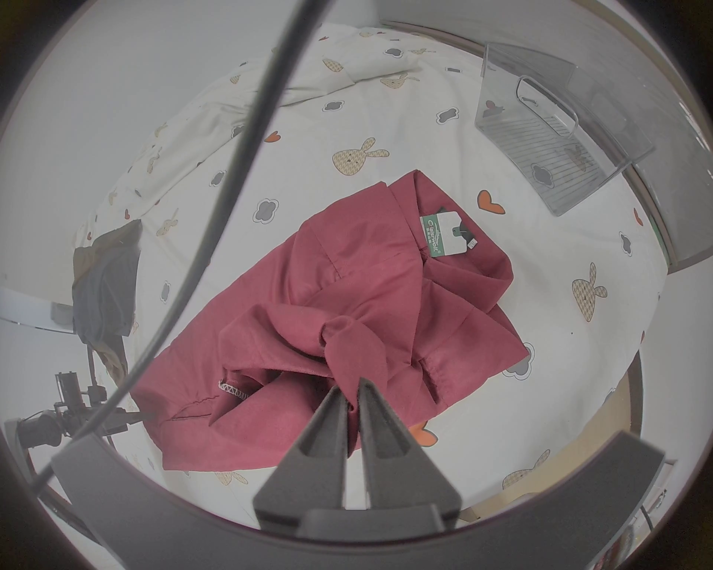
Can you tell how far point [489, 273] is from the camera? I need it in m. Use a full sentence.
In camera coordinates, point [489, 273] has a depth of 0.182 m.
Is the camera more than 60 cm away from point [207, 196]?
no
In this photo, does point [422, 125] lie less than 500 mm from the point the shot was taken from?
yes
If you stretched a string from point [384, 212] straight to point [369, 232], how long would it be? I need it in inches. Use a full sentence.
A string stretched from point [384, 212] to point [369, 232] would measure 1.2 in.
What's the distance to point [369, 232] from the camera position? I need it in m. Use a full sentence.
Along the camera's viewing axis, point [369, 232] is 0.190 m out.
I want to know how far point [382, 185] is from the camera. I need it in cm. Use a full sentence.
Along the camera's viewing axis, point [382, 185] is 20.6 cm out.
